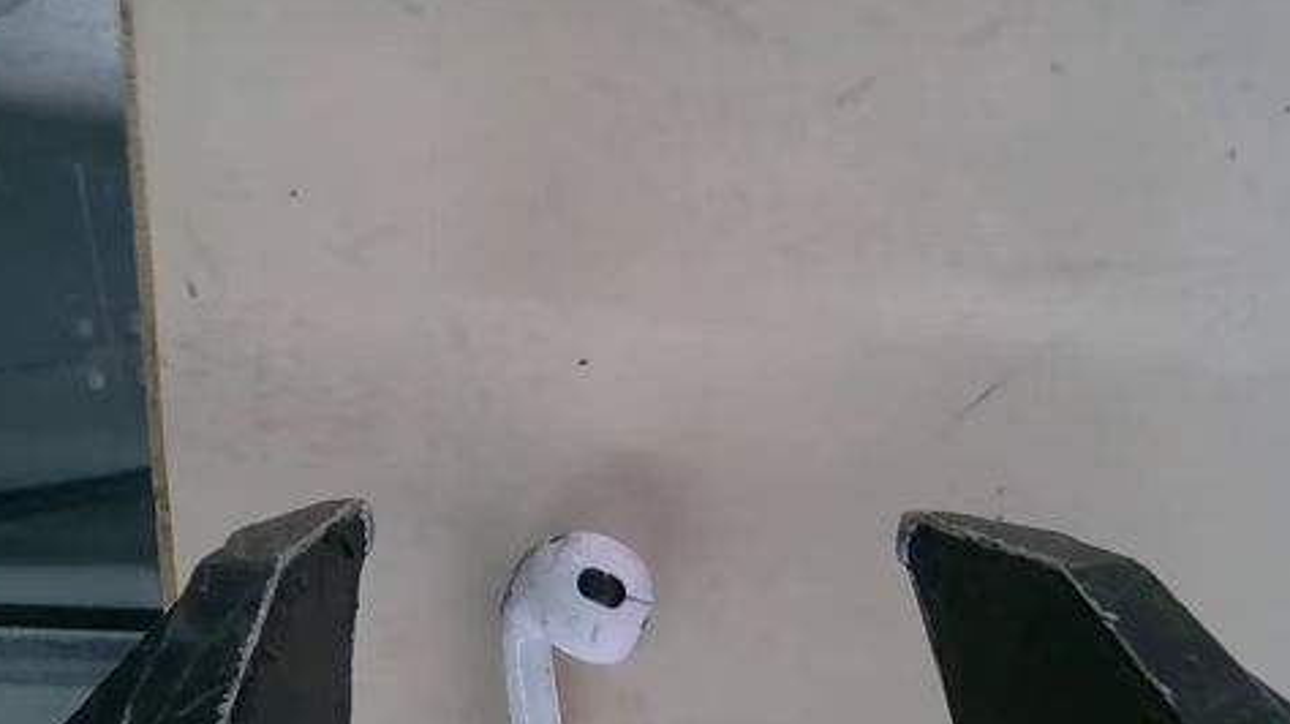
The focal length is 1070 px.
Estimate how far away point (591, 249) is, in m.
0.135
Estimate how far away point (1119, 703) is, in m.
0.070
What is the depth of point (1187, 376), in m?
0.133
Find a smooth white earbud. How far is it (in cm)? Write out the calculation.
Pixel: (581, 594)
Edges: (509, 698), (621, 544)
Apparent span = √((621 - 509)² + (698 - 544)²) = 190 px
Real span ≈ 2.6 cm
Distance from the camera = focal length · real span / apparent span = 1070 · 2.6 / 190 = 14.6 cm
